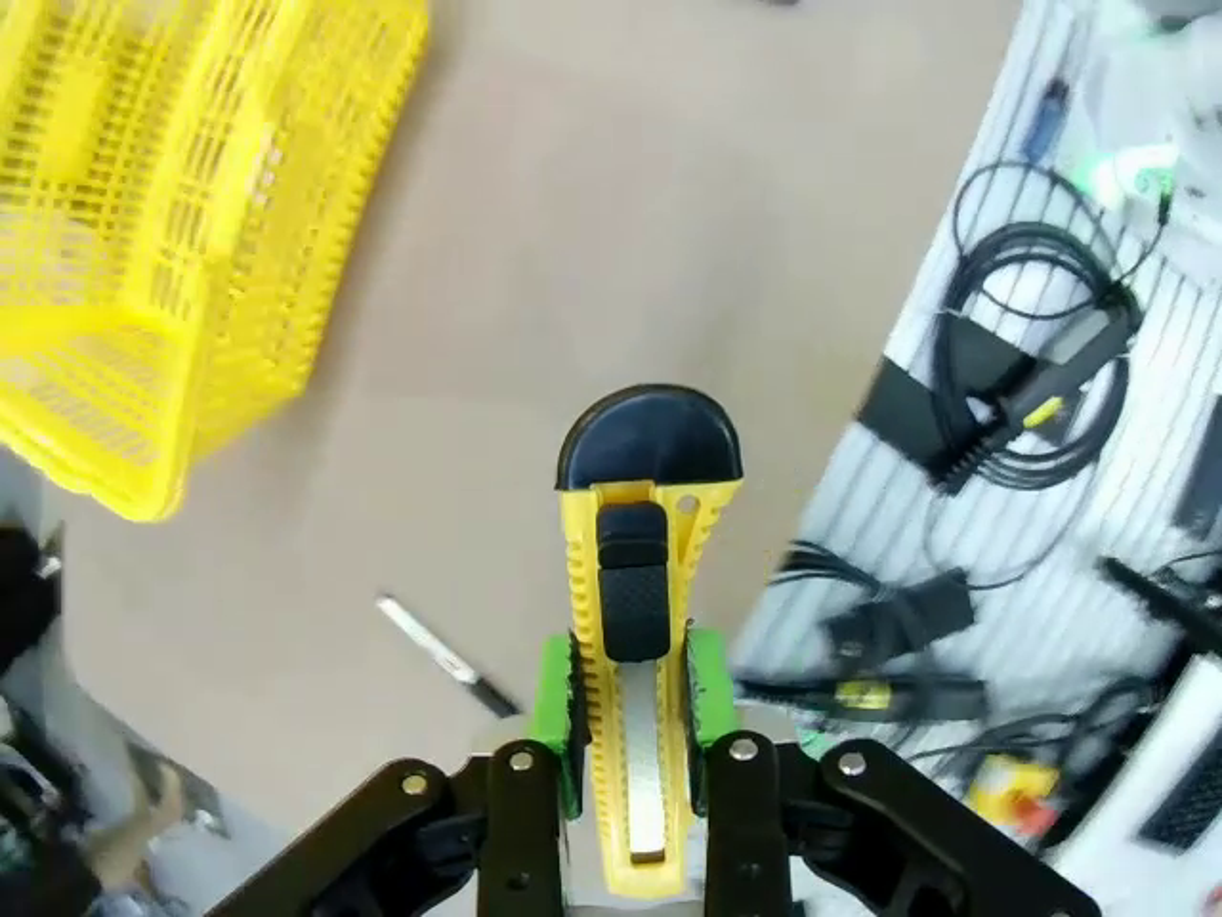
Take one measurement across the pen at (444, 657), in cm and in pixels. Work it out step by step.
True size ≈ 13.5 cm
Endpoints: (377, 598), (511, 715)
Apparent size = √((511 - 377)² + (715 - 598)²) = 178 px
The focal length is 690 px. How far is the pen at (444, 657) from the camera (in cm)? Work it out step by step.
Distance = focal length · true size / apparent size = 690 · 13.5 / 178 = 52.3 cm
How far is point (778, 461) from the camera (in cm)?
43.9
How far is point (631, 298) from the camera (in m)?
0.425
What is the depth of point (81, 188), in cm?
36.0
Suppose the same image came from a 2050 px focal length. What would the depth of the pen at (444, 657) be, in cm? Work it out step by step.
Distance = focal length · true size / apparent size = 2050 · 13.5 / 178 = 155.5 cm
